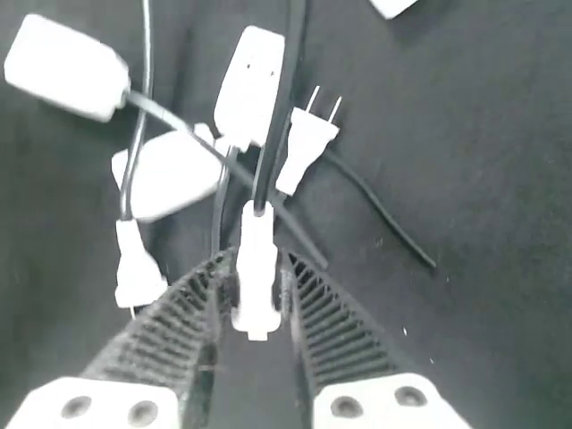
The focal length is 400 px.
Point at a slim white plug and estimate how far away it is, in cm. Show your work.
Pixel: (256, 305)
Edges: (236, 271), (275, 271)
Span in the image = 275 - 236 = 39 px
Actual span ~ 1.2 cm
Depth = focal length * actual span / span in the image = 400 * 1.2 / 39 = 12.3 cm
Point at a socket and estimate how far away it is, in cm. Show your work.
Pixel: (251, 73)
Edges: (233, 147), (265, 30)
Span in the image = sqrt((265 - 233)**2 + (147 - 30)**2) = 121 px
Actual span ~ 5.6 cm
Depth = focal length * actual span / span in the image = 400 * 5.6 / 121 = 18.5 cm
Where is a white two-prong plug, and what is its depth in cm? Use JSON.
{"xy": [306, 144], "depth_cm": 19.0}
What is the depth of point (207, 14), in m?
0.20
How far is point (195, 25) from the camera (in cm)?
20.1
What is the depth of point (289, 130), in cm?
20.2
